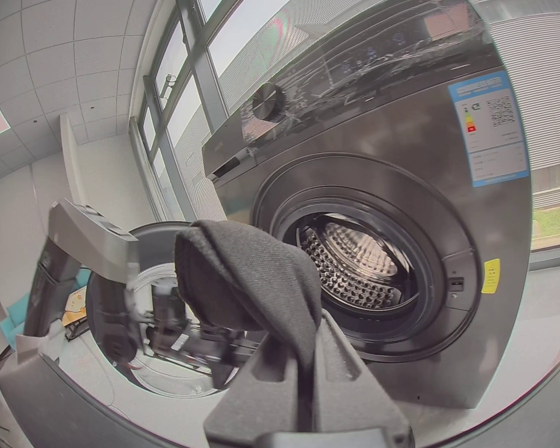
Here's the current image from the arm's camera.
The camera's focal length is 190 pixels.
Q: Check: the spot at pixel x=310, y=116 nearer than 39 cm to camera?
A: yes
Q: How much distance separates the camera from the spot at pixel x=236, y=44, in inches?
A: 39.9 in
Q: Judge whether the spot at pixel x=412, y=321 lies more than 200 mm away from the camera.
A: yes
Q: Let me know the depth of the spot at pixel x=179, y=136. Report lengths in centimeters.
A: 204.5 cm
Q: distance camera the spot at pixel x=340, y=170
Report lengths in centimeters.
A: 24.8 cm
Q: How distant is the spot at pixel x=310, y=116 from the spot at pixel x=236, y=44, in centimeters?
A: 141.5 cm
